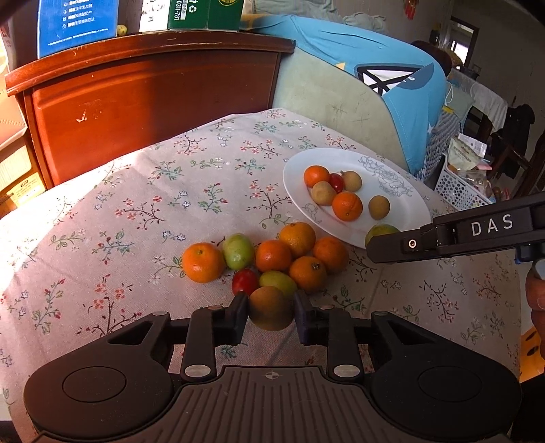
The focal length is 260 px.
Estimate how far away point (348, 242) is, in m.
0.239
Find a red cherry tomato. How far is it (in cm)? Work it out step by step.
Pixel: (245, 280)
Opposite edges: (232, 281), (258, 283)
Size in the image = √((258 - 232)² + (283 - 281)²) = 26 px
Physical size ≈ 2.0 cm
Distance = focal length × physical size / size in the image = 260 × 2.0 / 26 = 20.0 cm
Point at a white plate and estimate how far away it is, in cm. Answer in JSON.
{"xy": [409, 213], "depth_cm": 30.4}
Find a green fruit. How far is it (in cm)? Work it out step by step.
Pixel: (239, 253)
Opposite edges: (224, 258), (252, 245)
Size in the image = √((252 - 224)² + (258 - 245)²) = 31 px
Physical size ≈ 2.5 cm
Distance = focal length × physical size / size in the image = 260 × 2.5 / 31 = 21.0 cm
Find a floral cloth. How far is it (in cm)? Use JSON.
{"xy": [89, 256], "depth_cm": 18.8}
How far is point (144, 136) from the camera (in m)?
0.325
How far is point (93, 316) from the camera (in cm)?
15.2
